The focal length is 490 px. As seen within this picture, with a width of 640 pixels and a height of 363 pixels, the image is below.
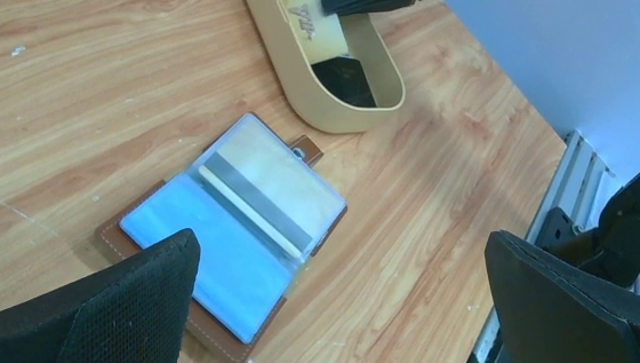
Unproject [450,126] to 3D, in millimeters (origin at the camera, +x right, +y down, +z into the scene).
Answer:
(139, -58, 518)

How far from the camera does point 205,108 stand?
13.94 inches

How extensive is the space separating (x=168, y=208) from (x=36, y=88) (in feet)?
0.351

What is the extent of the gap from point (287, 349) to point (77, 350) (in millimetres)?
229

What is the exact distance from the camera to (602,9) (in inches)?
24.21

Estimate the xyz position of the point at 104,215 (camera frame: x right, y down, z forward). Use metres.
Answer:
(-0.120, 0.019, 0.281)

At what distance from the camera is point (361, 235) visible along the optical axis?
14.84 inches

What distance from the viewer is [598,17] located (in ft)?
2.040

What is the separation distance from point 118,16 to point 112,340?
310 millimetres

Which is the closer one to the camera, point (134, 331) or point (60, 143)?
point (134, 331)

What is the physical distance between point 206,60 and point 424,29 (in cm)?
31.5

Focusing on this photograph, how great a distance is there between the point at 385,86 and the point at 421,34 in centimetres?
17.1

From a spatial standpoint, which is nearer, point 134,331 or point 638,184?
point 134,331

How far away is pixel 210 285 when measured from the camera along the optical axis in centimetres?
27.2

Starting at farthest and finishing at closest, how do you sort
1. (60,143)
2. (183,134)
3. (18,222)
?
(183,134) > (60,143) > (18,222)

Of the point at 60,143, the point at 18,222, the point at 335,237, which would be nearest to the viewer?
the point at 18,222

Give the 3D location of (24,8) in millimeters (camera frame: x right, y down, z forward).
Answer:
(-185, -108, 315)

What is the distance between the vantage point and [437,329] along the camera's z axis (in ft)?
1.223

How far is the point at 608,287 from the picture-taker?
0.310 ft

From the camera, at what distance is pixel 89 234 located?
27.2 cm

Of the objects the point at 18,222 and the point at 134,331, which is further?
the point at 18,222

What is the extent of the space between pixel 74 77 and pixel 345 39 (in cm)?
24.6

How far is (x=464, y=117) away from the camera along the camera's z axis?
54.3 cm
